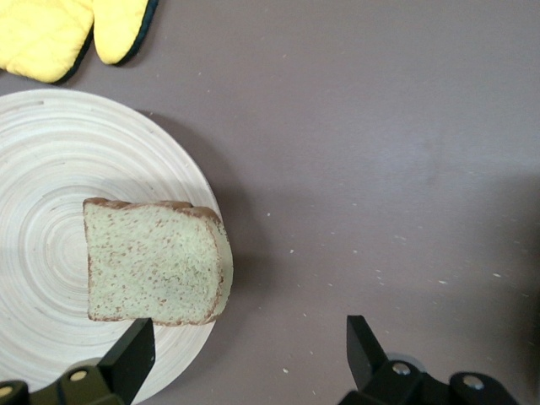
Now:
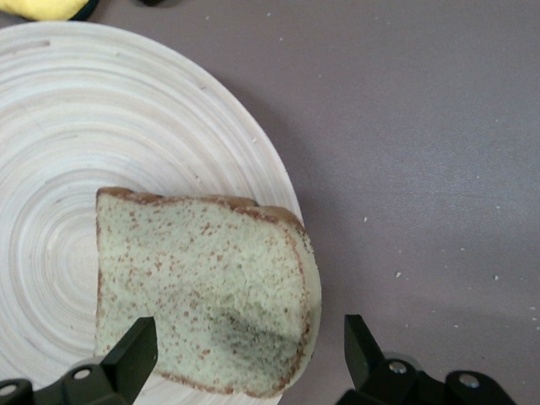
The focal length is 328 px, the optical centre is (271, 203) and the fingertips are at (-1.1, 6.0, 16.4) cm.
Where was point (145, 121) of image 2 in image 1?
[114, 152]
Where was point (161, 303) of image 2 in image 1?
[133, 273]
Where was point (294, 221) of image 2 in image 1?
[213, 215]
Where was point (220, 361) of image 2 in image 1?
[173, 305]
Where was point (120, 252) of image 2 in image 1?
[102, 242]
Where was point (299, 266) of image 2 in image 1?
[214, 242]
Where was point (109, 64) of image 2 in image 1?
[86, 115]
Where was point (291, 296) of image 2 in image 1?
[211, 261]
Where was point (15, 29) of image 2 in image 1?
[18, 94]
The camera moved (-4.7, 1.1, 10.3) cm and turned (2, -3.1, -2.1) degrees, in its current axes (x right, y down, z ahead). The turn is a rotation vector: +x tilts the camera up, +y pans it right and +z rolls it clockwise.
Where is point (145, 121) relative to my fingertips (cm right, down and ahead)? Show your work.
Same point in image 1: (114, 152)
Lens distortion: small
With the camera's turn undone = (114, 152) rotated by (-2, 3.1, 2.1) degrees = (138, 160)
Disparity in y = 160 − 121 = 39 px
Pixels from centre = 160 − 203 = -43 px
Depth = (focal length × move down − pixels from centre × move ahead) / disparity = (328 × 1.1 − (-43) × 10.3) / 39 = (360.8 − (-442.9)) / 39 = 803.7 / 39 = 20.6 cm
Right of the camera = (x − centre x) × depth / focal length = (145 − 271) × 20.6 / 328 = -7.9 cm
Down from the camera = (y − centre y) × depth / focal length = (121 − 203) × 20.6 / 328 = -5.2 cm
Offset = (right, down, depth) − fingertips = (-7.9, -5.2, 20.6) − (-1.1, 6.0, 16.4) = (-6.8, -11.2, 4.2) cm
Is that point where the fingertips would close? no
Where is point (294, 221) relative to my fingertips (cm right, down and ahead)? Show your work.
Same point in image 1: (213, 215)
Lens distortion: small
With the camera's turn undone = (213, 215) rotated by (-2, 3.1, 2.1) degrees = (230, 225)
Disparity in x = 230 − 294 = -64 px
Pixels from centre = 230 − 271 = -41 px
Depth = (focal length × move right − pixels from centre × move ahead) / disparity = (328 × (-4.7) − (-41) × 10.3) / (-64) = (-1541.6 − (-422.3)) / (-64) = -1119.3 / (-64) = 17.5 cm
Right of the camera = (x − centre x) × depth / focal length = (294 − 271) × 17.5 / 328 = 1.2 cm
Down from the camera = (y − centre y) × depth / focal length = (221 − 203) × 17.5 / 328 = 1.0 cm
Offset = (right, down, depth) − fingertips = (1.2, 1.0, 17.5) − (-1.1, 6.0, 16.4) = (2.3, -5.0, 1.1) cm
Is that point where the fingertips would close? no
